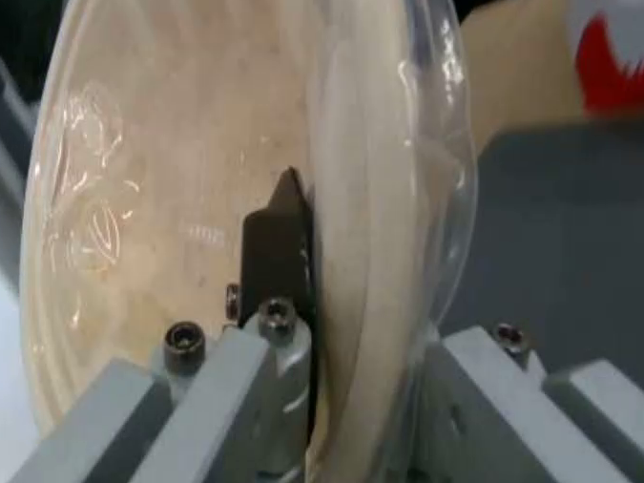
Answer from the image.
**Question:** Which object has the greater depth, the point at 68,79 or the point at 631,110?
**Answer:** The point at 631,110 is more distant.

**Question:** What's the camera's distance to the point at 115,97?
**Answer:** Around 181 millimetres.

**Question:** What's the range from the camera to the point at 173,97?
**Answer:** Approximately 179 millimetres.

**Question:** What's the camera depth reading for the point at 213,61?
**Answer:** About 170 millimetres from the camera.

**Question:** the depth at the point at 601,344?
**Answer:** I'd estimate 346 millimetres.

**Question:** Please tell me the depth of the point at 260,133 as seen from the camera.
**Answer:** Close to 165 millimetres.

**Question:** how far apart the point at 115,97 and the point at 68,79
**Answer:** They're about 22 millimetres apart.

